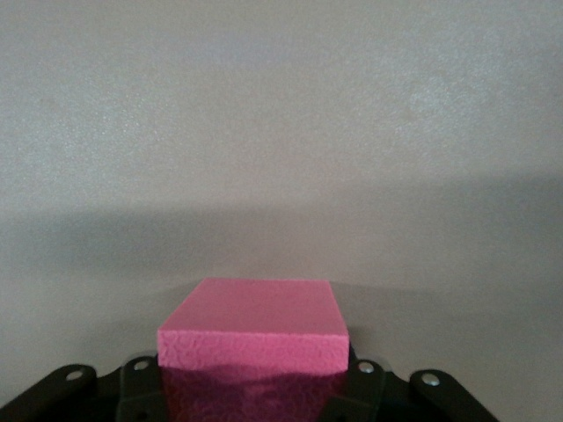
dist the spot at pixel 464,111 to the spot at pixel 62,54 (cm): 18.0
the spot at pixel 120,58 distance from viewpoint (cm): 15.0
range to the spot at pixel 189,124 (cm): 15.3
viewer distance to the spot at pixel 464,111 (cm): 14.5
